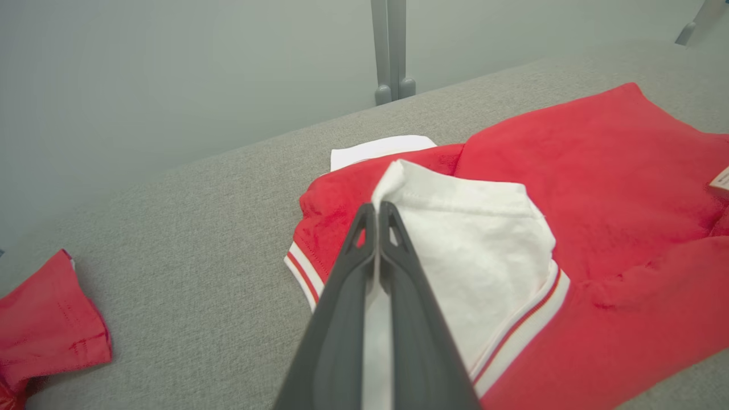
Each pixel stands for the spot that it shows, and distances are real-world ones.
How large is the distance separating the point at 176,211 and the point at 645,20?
122.8 cm

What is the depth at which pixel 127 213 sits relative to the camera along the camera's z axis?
28.9 centimetres

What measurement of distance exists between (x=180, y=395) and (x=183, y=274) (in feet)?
0.295

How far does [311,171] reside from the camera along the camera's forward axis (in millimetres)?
290

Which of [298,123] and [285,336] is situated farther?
[298,123]

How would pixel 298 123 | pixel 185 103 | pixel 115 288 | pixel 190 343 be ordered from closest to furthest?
pixel 190 343, pixel 115 288, pixel 185 103, pixel 298 123

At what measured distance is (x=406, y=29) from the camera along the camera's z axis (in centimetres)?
58.8

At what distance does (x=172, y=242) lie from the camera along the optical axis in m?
0.249

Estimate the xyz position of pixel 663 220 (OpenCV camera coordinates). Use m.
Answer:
(0.226, 0.018, 0.199)

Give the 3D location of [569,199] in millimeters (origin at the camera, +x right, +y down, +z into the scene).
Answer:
(160, 2, 213)

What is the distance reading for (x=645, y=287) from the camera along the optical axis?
0.161 metres

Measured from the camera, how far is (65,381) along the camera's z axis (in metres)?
0.179

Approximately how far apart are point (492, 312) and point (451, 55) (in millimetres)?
671

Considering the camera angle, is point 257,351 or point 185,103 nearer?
point 257,351

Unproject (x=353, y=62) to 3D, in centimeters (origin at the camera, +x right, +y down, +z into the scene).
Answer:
(-2.2, -28.7, 59.4)

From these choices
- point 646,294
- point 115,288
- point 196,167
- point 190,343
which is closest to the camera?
point 646,294

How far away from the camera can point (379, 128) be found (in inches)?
13.32

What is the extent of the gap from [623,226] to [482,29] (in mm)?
612

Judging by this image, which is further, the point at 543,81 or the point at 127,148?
the point at 127,148

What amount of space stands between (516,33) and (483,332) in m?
0.780

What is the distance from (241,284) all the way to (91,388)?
0.118 metres

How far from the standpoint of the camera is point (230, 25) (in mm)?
470

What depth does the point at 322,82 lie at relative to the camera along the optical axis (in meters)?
0.598
